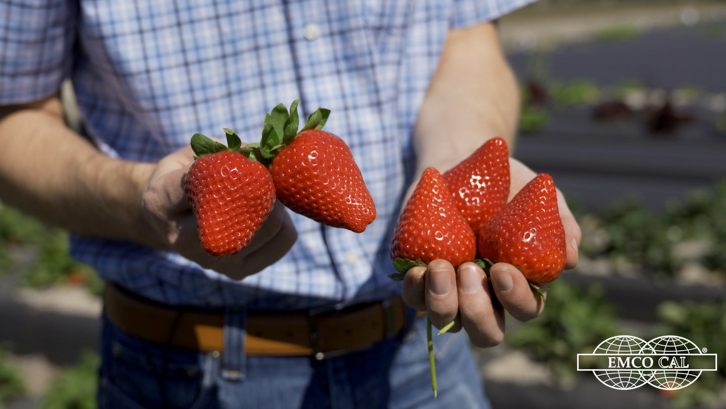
Input: Any idea how wide the belt loop at x=234, y=344 is? Round it. Say it as you would aloud.
Output: two centimetres
Input: How far is the belt buckle at x=343, y=351 away from the belt loop at x=234, y=344? Round it. Say it as you would aloud.
Output: ten centimetres
Input: Looking at the brown leather belt, how wide is it? Round it. Say it as you would aloud.
Output: three centimetres
Input: how long is the belt loop at x=234, y=344
Round it. Say it as you would aloud.
Output: six centimetres
Input: The belt buckle — real length? Round it. Say it as you would aloud.
Output: eight centimetres
